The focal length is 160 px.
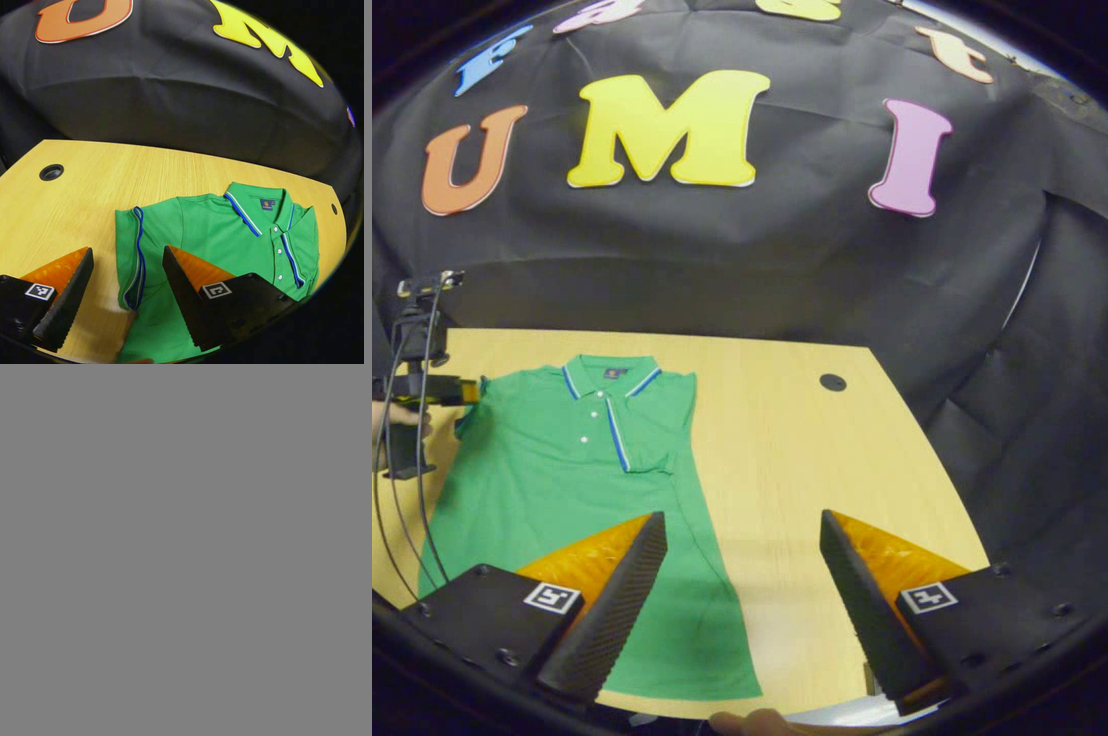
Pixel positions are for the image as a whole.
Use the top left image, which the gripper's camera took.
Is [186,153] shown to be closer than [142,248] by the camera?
No

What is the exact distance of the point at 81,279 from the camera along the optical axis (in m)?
0.080

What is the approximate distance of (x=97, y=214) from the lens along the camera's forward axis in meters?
0.198

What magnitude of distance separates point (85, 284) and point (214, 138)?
14.28 inches

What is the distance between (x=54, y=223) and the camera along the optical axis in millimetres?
165

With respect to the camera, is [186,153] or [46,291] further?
[186,153]

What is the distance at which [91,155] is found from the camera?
29.4cm

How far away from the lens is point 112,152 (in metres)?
0.316

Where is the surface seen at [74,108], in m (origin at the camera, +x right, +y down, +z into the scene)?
(-0.230, -0.199, 0.273)

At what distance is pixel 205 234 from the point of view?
0.209m

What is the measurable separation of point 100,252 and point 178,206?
0.429ft

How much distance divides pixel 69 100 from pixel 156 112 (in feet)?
0.667

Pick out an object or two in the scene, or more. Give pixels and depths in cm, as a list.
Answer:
- black cloth wall (122,101): 27.9 cm
- green shirt (213,237): 20.8 cm

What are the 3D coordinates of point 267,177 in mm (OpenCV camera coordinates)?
(214, -13, 359)

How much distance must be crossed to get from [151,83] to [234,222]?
312mm

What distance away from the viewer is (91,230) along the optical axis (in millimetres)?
177

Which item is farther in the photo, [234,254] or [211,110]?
[211,110]

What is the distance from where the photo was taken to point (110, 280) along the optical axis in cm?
13.5
